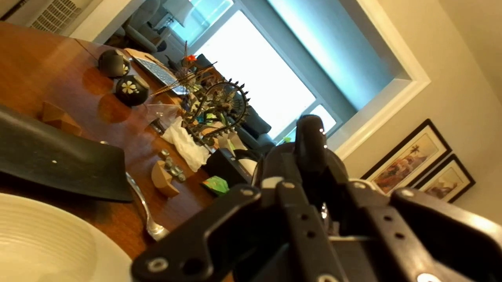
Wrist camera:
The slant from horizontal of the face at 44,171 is 9 degrees.
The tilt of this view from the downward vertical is 84 degrees.
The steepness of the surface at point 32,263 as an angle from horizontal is 18 degrees.
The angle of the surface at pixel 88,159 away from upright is 66 degrees.
